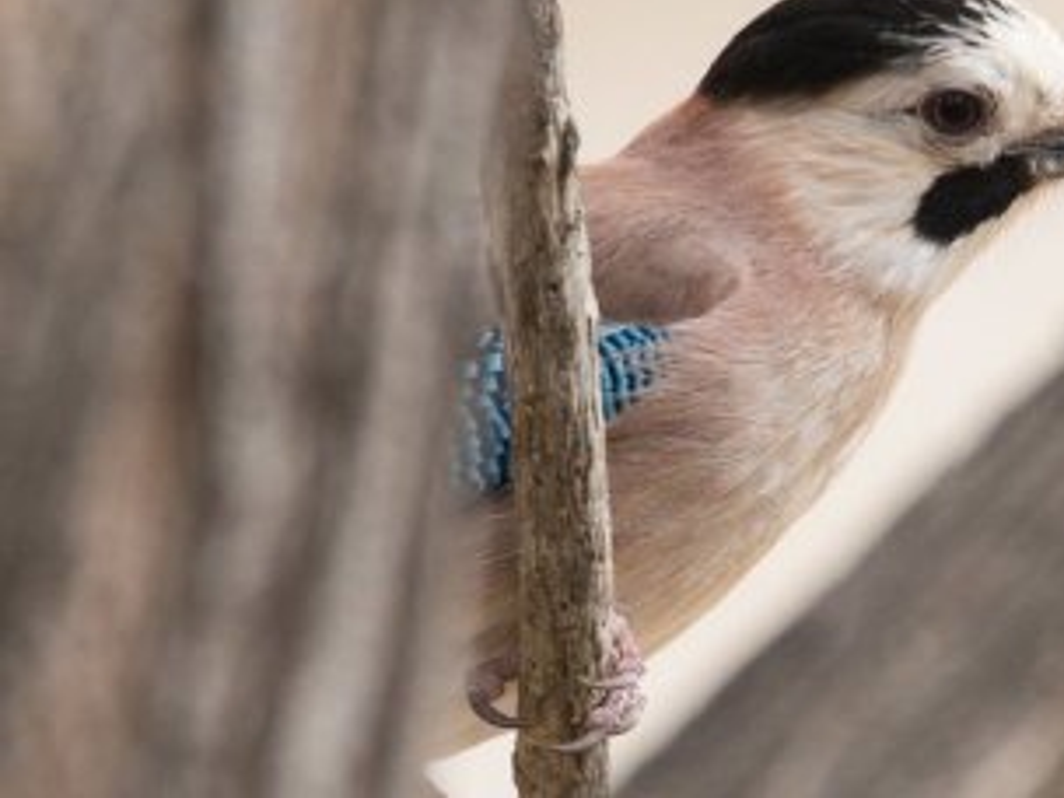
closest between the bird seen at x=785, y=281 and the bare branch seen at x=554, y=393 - the bare branch
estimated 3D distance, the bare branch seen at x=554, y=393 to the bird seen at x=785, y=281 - 214 millimeters
